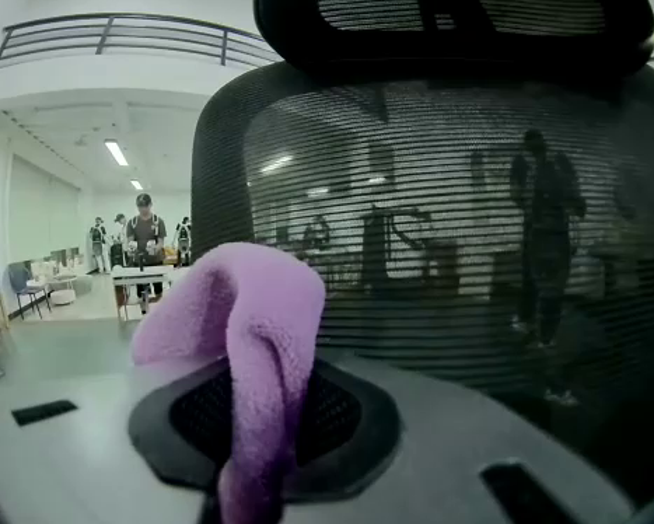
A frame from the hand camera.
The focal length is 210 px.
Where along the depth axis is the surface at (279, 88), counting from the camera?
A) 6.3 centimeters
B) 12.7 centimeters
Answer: B)
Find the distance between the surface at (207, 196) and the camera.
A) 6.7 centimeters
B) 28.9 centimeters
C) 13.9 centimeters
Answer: C)
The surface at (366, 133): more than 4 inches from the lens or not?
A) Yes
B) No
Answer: A)
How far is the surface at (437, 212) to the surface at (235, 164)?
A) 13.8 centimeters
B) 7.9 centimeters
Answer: A)
